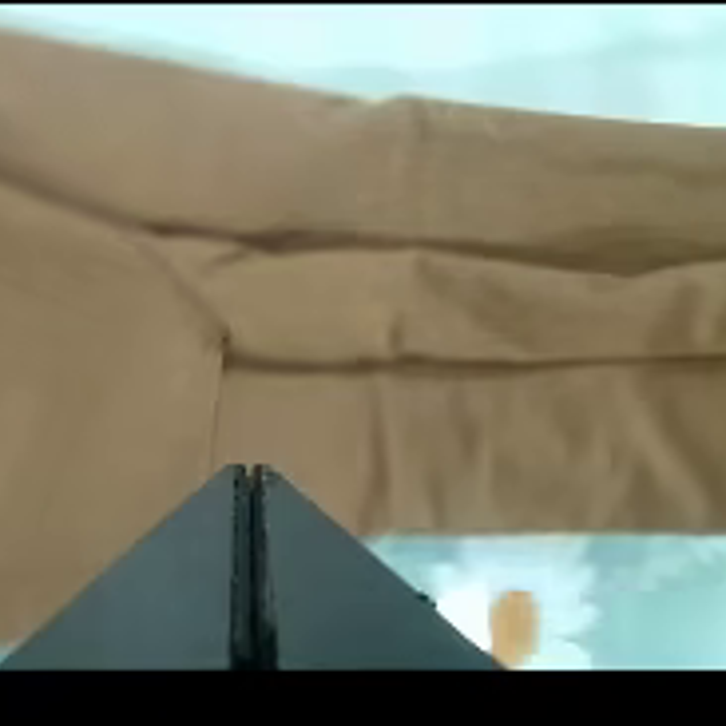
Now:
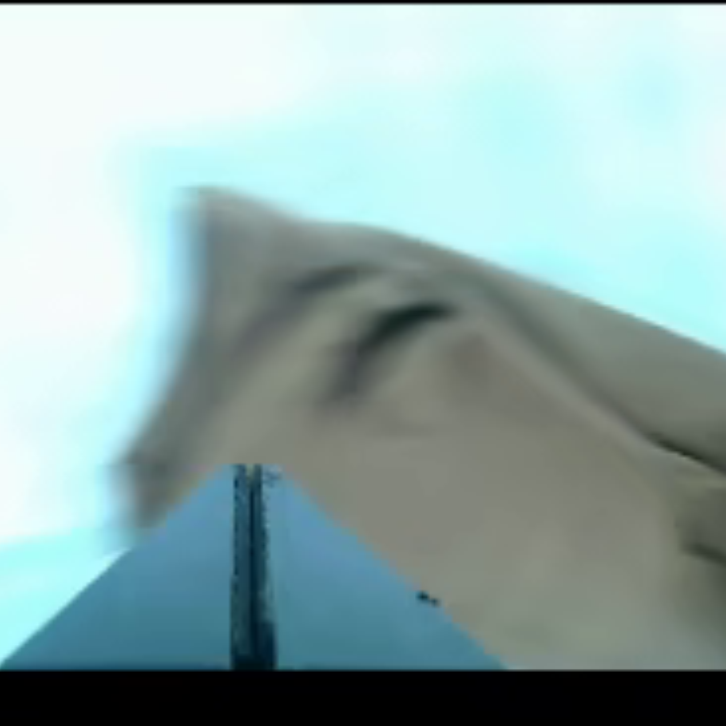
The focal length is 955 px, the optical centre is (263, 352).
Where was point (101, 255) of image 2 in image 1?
out of view
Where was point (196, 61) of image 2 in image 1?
out of view
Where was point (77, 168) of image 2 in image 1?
out of view
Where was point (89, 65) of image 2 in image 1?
out of view
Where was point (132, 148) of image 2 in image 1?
out of view
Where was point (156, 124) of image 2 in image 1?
out of view
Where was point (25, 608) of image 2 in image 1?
out of view
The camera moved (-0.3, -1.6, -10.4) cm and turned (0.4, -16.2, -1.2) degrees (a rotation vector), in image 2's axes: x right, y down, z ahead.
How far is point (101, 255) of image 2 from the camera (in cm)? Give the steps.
In image 1: out of view, so can't triangulate
Depth by eye ~ 37.5 cm
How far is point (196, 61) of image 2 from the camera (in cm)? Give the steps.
In image 1: out of view, so can't triangulate
Depth by eye ~ 37.8 cm
